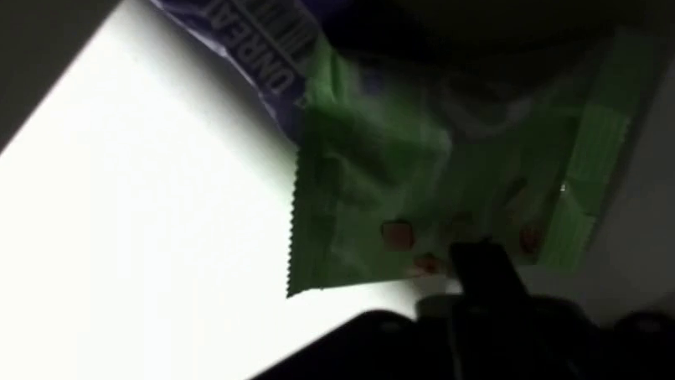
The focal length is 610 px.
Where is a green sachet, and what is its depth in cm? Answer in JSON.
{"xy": [445, 158], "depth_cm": 16.4}
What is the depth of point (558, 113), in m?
0.176
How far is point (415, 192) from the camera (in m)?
0.171
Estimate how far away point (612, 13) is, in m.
0.173
